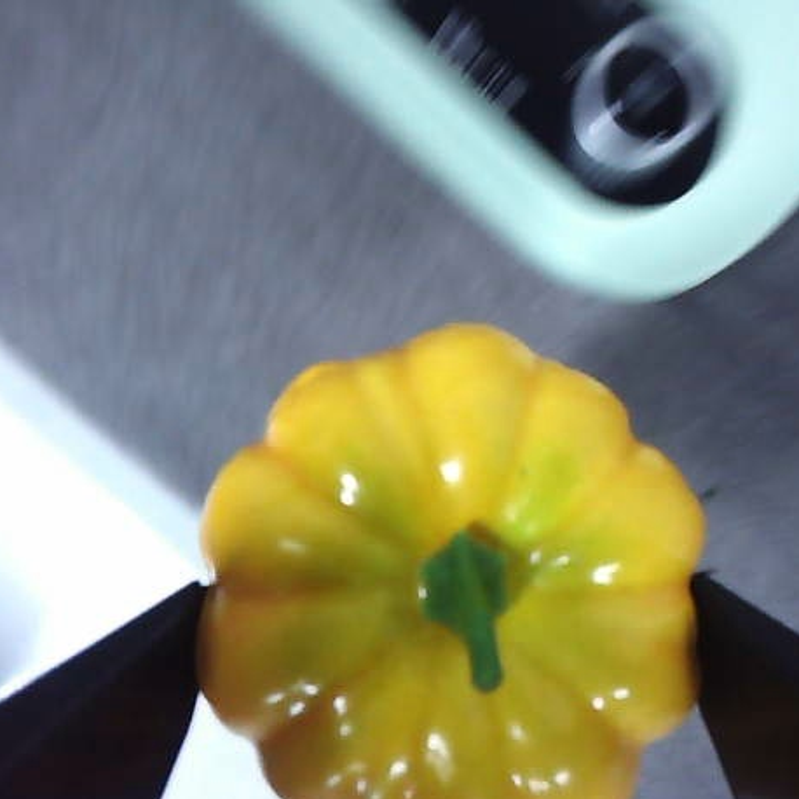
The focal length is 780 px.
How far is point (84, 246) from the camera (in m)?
0.290
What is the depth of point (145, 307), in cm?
29.1
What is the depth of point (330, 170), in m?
0.283
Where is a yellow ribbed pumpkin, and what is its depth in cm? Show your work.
Position in the image: (454, 585)
Endpoints: (217, 573), (686, 588)
Size in pixels = √((686 - 217)² + (588 - 573)²) = 469 px
True size ≈ 6.3 cm
Distance from the camera = focal length × true size / size in pixels = 780 × 6.3 / 469 = 10.5 cm
